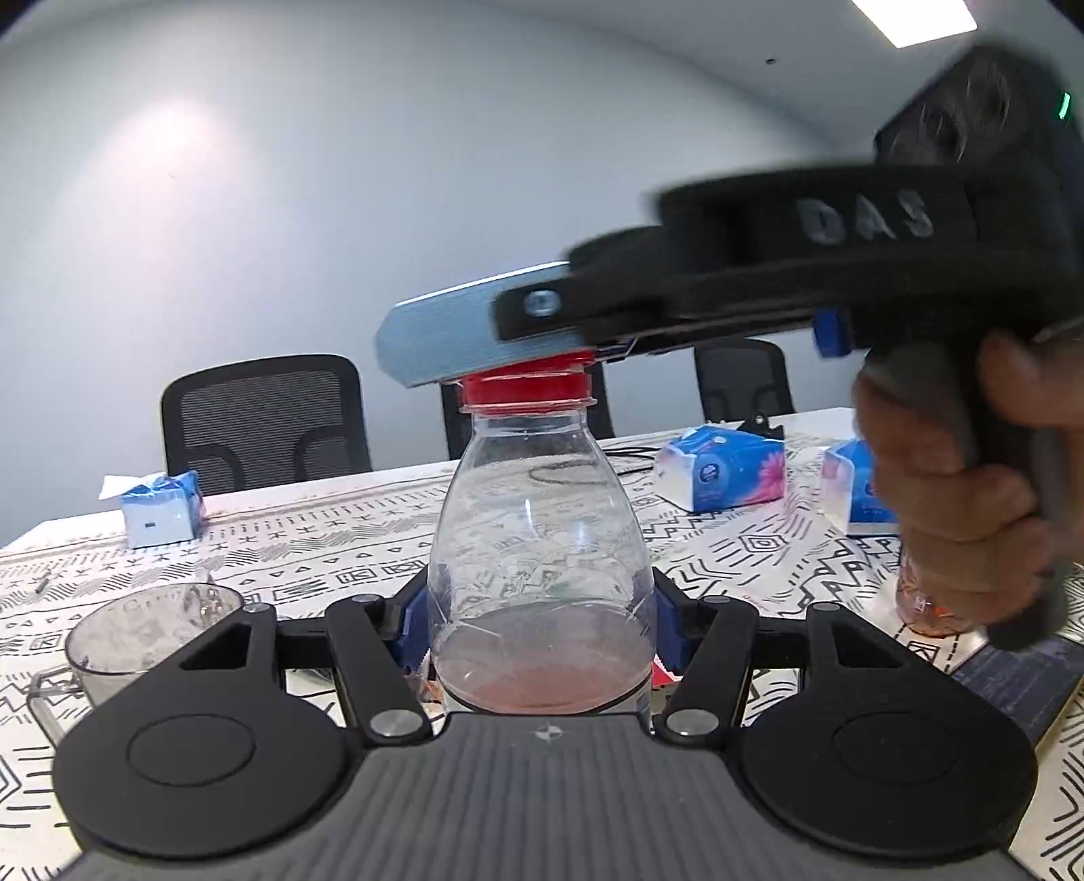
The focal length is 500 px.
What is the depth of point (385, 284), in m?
1.70
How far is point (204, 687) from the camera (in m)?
0.06
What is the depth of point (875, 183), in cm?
5.1
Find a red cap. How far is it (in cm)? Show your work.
Pixel: (555, 383)
Edges: (463, 400), (590, 377)
Span in pixels = sqrt((590 - 463)^2 + (400 - 377)^2) = 129 px
Real span ≈ 3.0 cm
Distance from the camera = focal length * real span / span in pixels = 500 * 3.0 / 129 = 11.6 cm
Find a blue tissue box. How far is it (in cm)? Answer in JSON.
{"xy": [713, 469], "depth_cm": 55.1}
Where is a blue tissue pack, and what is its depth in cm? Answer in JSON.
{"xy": [163, 509], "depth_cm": 51.9}
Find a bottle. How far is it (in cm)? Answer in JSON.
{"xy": [540, 564], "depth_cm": 11.1}
